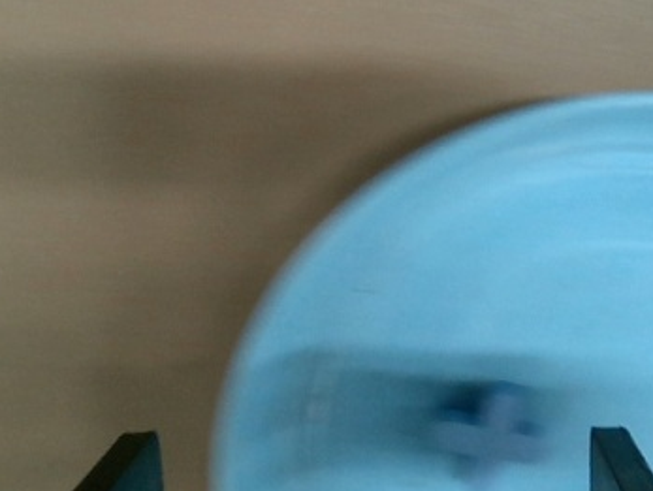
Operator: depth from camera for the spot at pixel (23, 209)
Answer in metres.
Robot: From where the picture was taken, the spot at pixel (23, 209) is about 0.197 m away.
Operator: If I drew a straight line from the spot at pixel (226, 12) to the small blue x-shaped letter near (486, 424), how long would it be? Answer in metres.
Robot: The spot at pixel (226, 12) and the small blue x-shaped letter near (486, 424) are 0.124 m apart.
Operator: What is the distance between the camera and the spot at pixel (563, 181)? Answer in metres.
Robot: The distance from the camera to the spot at pixel (563, 181) comes out to 0.170 m.
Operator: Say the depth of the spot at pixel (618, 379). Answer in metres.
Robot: The z-distance from the camera to the spot at pixel (618, 379) is 0.186 m.
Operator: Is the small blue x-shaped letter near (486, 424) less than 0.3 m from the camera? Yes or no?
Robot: yes
